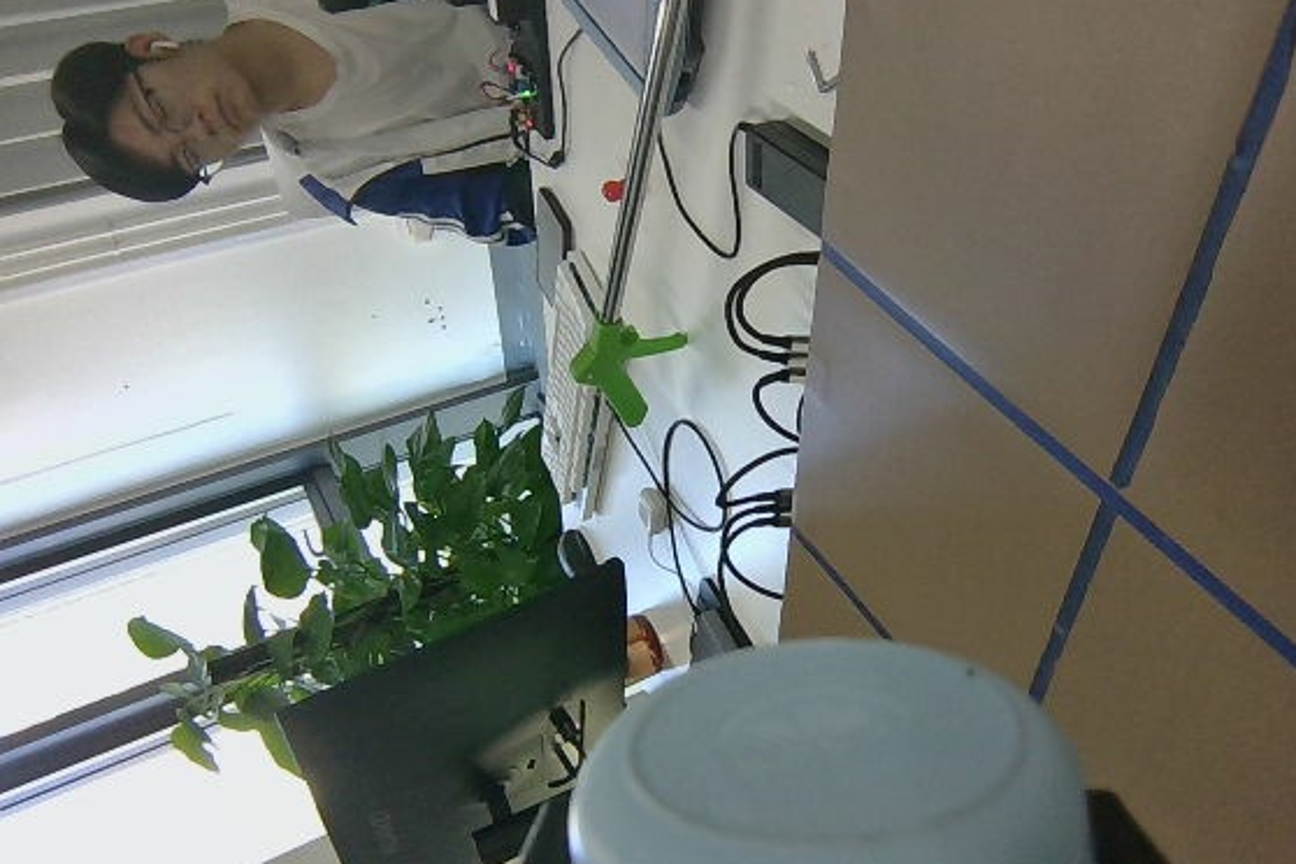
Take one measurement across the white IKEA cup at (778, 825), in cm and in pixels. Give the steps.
Actual size ~ 5.7 cm
Edge pixels: (570, 825), (1088, 825)
Apparent size = 1088 - 570 = 518 px
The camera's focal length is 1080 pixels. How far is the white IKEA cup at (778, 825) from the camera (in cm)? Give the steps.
Distance = focal length * actual size / apparent size = 1080 * 5.7 / 518 = 11.9 cm
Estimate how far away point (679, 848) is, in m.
0.11
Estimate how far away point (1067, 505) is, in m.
0.53
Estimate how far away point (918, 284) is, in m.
0.57
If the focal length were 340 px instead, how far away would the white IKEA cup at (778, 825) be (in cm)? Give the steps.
Distance = focal length * actual size / apparent size = 340 * 5.7 / 518 = 3.7 cm
